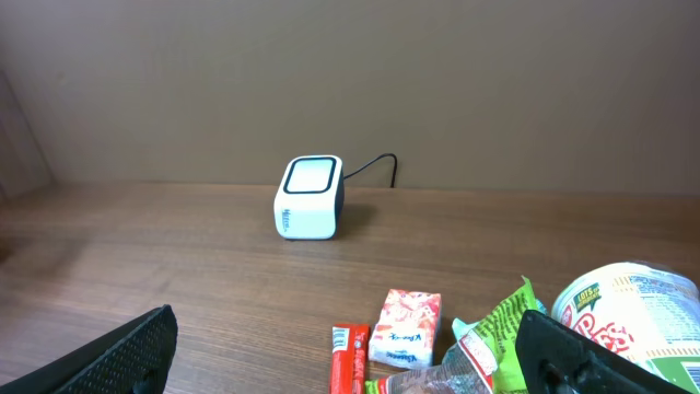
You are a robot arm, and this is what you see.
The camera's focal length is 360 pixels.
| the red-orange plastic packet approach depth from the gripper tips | 17.2 centimeters |
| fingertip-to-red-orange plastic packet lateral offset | 0.4 centimeters to the right |
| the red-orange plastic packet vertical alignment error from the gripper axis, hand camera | 18.0 centimeters down |
